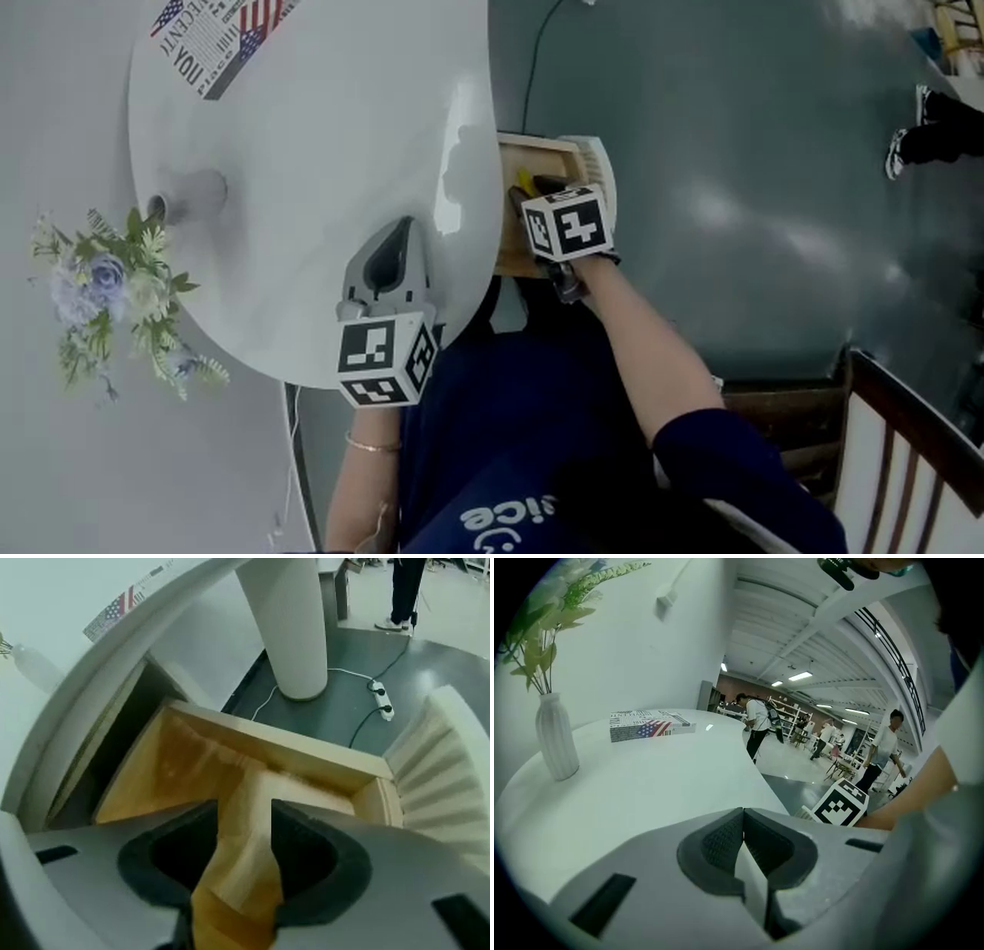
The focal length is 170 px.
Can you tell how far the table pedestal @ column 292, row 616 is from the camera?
447 millimeters.
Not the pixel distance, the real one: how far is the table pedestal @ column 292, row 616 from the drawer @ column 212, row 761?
552 millimeters.
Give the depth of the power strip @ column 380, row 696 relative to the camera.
655 millimeters.
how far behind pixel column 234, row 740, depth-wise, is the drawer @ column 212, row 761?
71 millimeters.
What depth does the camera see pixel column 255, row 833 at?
216 millimeters.
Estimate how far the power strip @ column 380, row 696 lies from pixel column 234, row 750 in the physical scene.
819 millimeters.
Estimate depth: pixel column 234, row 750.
272 millimeters.
